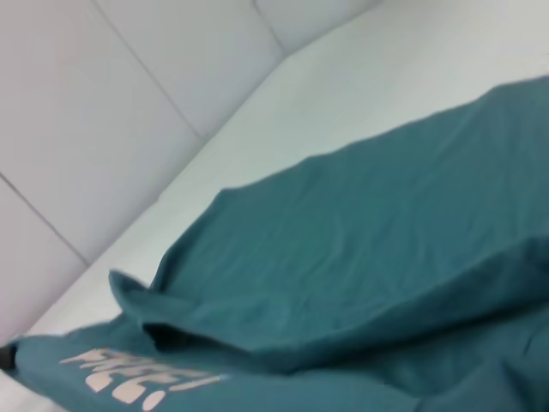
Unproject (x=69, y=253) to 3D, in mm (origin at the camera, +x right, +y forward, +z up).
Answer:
(-403, 1006, -87)

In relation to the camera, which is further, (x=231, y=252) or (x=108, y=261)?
(x=108, y=261)

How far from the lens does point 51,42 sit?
40.32 inches

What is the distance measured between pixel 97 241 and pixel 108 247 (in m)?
0.026

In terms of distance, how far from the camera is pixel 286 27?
137.0 centimetres

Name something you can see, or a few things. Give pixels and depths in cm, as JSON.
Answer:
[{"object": "shirt", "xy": [361, 258], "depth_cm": 41.1}]

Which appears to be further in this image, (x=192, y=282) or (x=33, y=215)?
(x=33, y=215)

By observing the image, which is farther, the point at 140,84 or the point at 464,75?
the point at 140,84

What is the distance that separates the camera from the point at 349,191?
51.7 cm

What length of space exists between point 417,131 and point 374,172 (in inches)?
2.55

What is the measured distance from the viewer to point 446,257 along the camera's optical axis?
13.89 inches

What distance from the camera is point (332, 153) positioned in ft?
2.066

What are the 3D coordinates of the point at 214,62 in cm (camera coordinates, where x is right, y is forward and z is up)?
(-15.8, 128.1, 35.9)

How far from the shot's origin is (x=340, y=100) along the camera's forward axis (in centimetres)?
79.7

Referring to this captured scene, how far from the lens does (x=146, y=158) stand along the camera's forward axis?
3.724ft

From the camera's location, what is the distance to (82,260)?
1.021m

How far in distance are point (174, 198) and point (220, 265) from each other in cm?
44.6

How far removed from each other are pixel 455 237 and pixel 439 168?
10.0 cm
